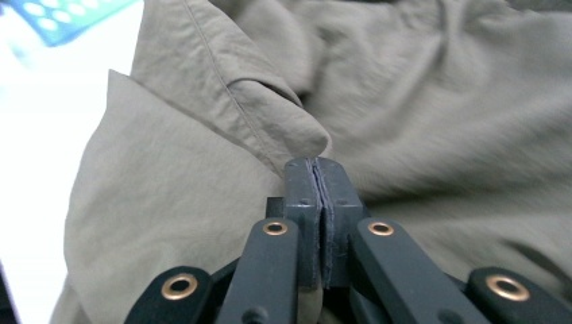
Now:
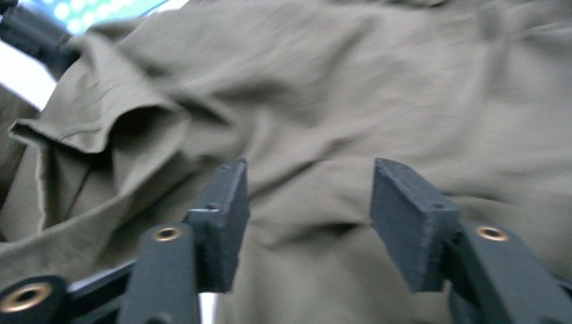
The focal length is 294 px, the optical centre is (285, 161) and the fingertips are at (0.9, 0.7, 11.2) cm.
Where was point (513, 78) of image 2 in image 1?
[449, 68]
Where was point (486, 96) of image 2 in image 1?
[424, 84]
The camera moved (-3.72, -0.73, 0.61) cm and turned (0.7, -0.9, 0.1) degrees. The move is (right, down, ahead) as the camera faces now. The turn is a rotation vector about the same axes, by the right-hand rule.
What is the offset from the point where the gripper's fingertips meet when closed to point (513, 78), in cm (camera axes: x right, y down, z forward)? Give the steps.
Match in image 1: (449, 68)
Lens distortion: small
Without the rotation = (449, 68) rotated by (-0.7, 0.9, -0.1) degrees = (454, 71)
Shift in x = 454 − 513 = -59 px
Pixels from centre = 454 − 285 = 169 px
Depth = (focal length × move right − pixels from centre × move ahead) ÷ shift = (294 × (-3.72) − 169 × 0.61) ÷ (-59) = (-1093.68 − 103.09) ÷ (-59) = -1196.77 ÷ (-59) = 20.3 cm
Right of the camera = (x − centre x) × depth ÷ focal length = (513 − 285) × 20.3 ÷ 294 = 15.7 cm
Down from the camera = (y − centre y) × depth ÷ focal length = (78 − 161) × 20.3 ÷ 294 = -5.7 cm
Offset = (right, down, depth) − fingertips = (15.7, -5.7, 20.3) − (0.9, 0.7, 11.2) = (14.8, -6.4, 9.1) cm
Is that point where the fingertips would close? no
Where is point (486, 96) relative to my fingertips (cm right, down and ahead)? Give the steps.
Match in image 1: (424, 84)
Lens distortion: small
Without the rotation = (424, 84) rotated by (-0.7, 0.9, -0.1) degrees = (429, 87)
Shift in x = 429 − 486 = -57 px
Pixels from centre = 429 − 285 = 144 px
Depth = (focal length × move right − pixels from centre × move ahead) ÷ shift = (294 × (-3.72) − 144 × 0.61) ÷ (-57) = (-1093.68 − 87.84) ÷ (-57) = -1181.52 ÷ (-57) = 20.7 cm
Right of the camera = (x − centre x) × depth ÷ focal length = (486 − 285) × 20.7 ÷ 294 = 14.2 cm
Down from the camera = (y − centre y) × depth ÷ focal length = (96 − 161) × 20.7 ÷ 294 = -4.6 cm
Offset = (right, down, depth) − fingertips = (14.2, -4.6, 20.7) − (0.9, 0.7, 11.2) = (13.3, -5.3, 9.5) cm
Is that point where the fingertips would close? no
